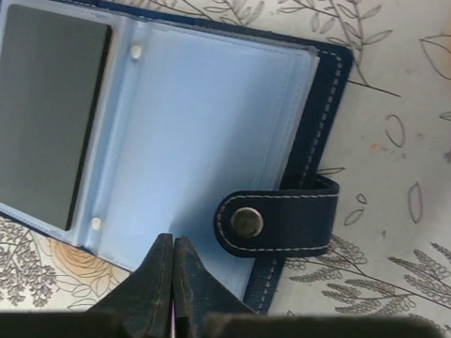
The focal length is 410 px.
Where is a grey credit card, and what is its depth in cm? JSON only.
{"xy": [54, 46], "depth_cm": 16.6}
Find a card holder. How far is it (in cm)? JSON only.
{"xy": [220, 93], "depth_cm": 14.5}
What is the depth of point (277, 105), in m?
0.138
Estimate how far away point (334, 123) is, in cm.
14.0
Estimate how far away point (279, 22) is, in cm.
14.3
